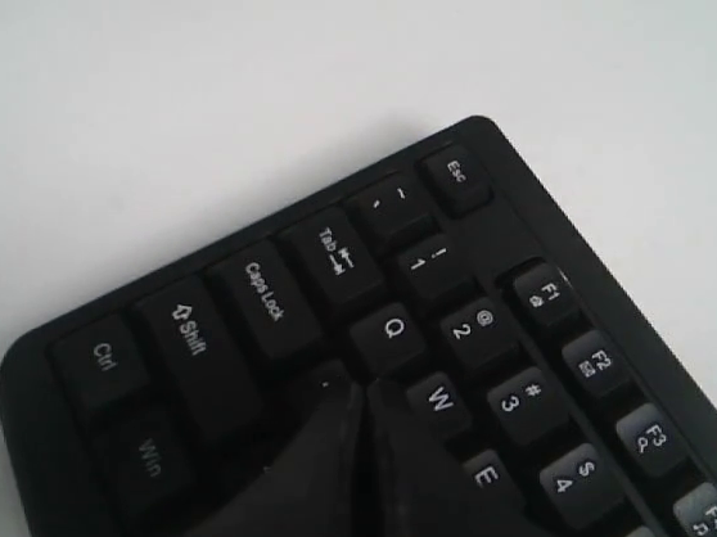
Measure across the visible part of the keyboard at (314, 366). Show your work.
Actual span ≈ 15.5 cm
Edge pixels: (1, 366), (680, 366)
Apparent span = 680 − 1 = 679 px
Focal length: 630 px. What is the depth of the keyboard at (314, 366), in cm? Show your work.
Depth = focal length × actual span ÷ apparent span = 630 × 15.5 ÷ 679 = 14.4 cm
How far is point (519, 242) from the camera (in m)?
0.158
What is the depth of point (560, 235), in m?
0.159
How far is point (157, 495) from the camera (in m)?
0.131
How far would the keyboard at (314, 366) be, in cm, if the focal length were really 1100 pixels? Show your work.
Depth = focal length × actual span ÷ apparent span = 1100 × 15.5 ÷ 679 = 25.1 cm
